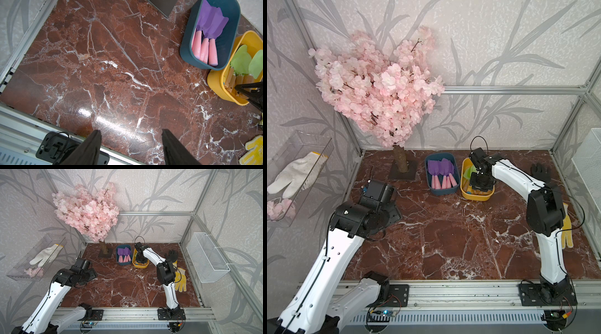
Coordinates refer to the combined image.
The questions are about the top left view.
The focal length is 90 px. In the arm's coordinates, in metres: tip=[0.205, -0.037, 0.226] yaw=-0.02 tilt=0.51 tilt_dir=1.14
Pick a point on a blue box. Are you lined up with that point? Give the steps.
Blue box: at (185, 43)
Where the gripper would land: (116, 98)
Offset right in the image ≈ 0.232 m
Offset up in the image ≈ 0.176 m
Image right, in the arm's axes = (cos(yaw), sin(yaw)) = (cos(-0.02), sin(-0.02)) = (1.000, -0.020)
Image up, in the arm's axes = (-sin(yaw), cos(yaw)) = (0.020, 1.000)
Move = offset right × image right + offset up × image up = 0.232 × (1.000, -0.020) + 0.176 × (0.020, 1.000) = (0.236, 0.171) m
Target = tip + move = (0.205, -0.037) + (0.236, 0.171) = (0.441, 0.134) m
Distance to move = √(0.236² + 0.171²) = 0.291 m
Lined up (within 0.02 m)? 0.291 ≥ 0.02, so no
